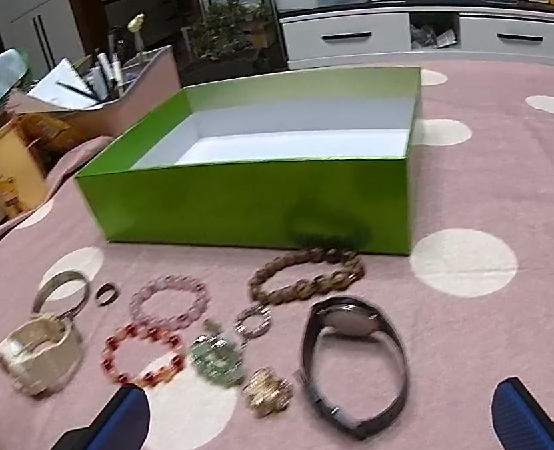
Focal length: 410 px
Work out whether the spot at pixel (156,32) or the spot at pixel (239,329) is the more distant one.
the spot at pixel (156,32)
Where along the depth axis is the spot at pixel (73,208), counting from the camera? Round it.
0.45 meters
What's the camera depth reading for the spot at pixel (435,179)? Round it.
0.33 meters
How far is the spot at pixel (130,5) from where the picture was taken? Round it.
2.98 meters
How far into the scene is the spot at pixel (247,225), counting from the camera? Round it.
0.29 meters
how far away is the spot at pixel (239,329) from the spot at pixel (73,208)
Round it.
0.32 meters
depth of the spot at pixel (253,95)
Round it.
0.45 meters
